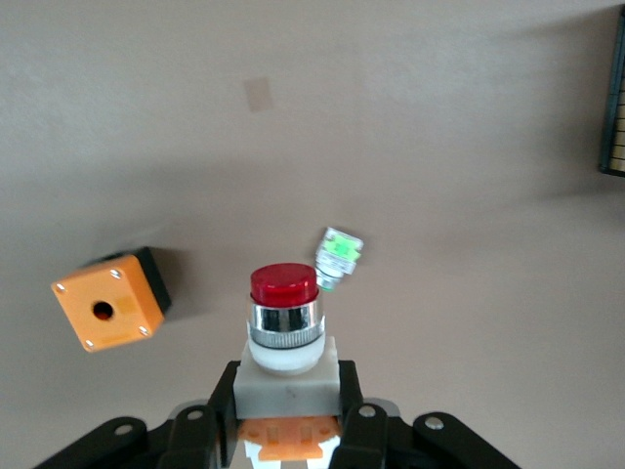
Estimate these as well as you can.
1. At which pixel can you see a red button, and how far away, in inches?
column 285, row 312, 4.9 inches
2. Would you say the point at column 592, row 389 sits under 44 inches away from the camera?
yes
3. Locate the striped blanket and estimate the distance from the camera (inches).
no striped blanket in this image
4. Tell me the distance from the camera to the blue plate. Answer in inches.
no blue plate visible
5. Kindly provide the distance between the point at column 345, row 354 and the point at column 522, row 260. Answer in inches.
~9.2 inches
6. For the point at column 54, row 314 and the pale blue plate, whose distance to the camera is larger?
not visible
